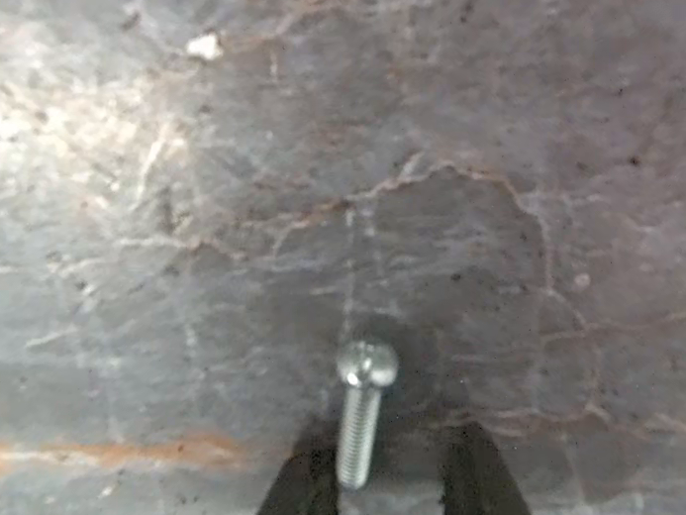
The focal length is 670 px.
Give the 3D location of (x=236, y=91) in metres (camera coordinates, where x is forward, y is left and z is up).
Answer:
(0.073, 0.012, 0.018)

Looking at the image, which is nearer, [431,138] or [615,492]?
[431,138]

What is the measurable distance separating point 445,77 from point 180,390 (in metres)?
0.053

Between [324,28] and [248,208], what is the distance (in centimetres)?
2.3

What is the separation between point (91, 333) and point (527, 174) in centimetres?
5.8

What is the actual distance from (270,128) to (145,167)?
0.015m

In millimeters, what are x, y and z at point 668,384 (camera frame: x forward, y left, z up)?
(93, -45, -16)

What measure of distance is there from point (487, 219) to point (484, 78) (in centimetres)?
1.7

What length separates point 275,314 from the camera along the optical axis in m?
0.088

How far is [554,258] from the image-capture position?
83 millimetres

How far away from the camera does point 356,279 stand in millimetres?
85

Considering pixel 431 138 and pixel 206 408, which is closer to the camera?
pixel 431 138

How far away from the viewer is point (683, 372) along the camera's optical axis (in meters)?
0.092

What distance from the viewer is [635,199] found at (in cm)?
7.9

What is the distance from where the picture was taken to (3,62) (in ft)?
0.238

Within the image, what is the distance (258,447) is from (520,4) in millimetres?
66

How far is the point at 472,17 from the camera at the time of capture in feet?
0.223

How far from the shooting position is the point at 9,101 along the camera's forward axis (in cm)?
7.5

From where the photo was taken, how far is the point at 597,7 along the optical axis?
6.7 cm

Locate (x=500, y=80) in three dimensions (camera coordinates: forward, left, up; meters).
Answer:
(0.072, -0.018, 0.019)

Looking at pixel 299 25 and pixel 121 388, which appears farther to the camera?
pixel 121 388
